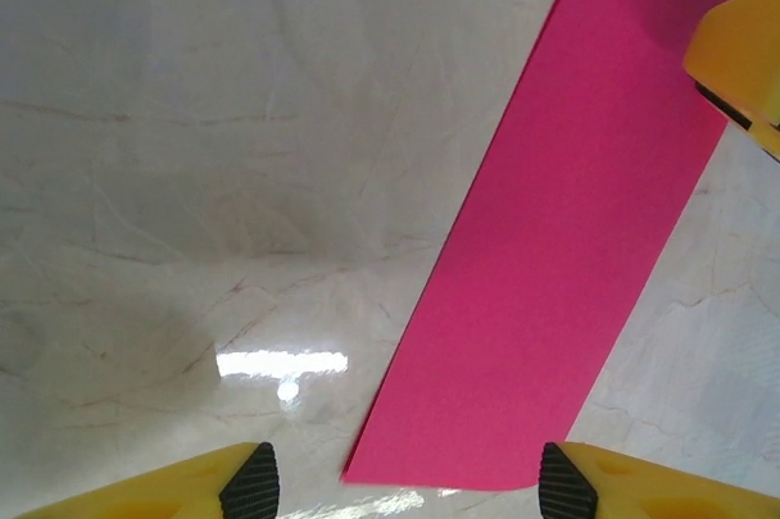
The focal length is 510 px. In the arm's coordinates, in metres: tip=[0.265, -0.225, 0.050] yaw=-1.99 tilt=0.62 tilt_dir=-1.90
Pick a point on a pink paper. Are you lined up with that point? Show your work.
Pink paper: pixel (606, 140)
Going straight down, the gripper lands at: (323, 382)
Offset right in the image ≈ 0.091 m
Offset up in the image ≈ 0.048 m
Image right, in the arm's axes = (cos(yaw), sin(yaw)) = (cos(-1.99), sin(-1.99)) = (-0.407, -0.913)
Image up, in the arm's axes = (-sin(yaw), cos(yaw)) = (0.913, -0.407)
Move = offset right × image right + offset up × image up = 0.091 × (-0.407, -0.913) + 0.048 × (0.913, -0.407) = (0.007, -0.103) m
New position = tip + move = (0.265, -0.225) + (0.007, -0.103) = (0.272, -0.328) m
Distance to move = √(0.007² + (-0.103)²) = 0.103 m
Lined up (within 0.02 m)? 0.103 ≥ 0.02, so no
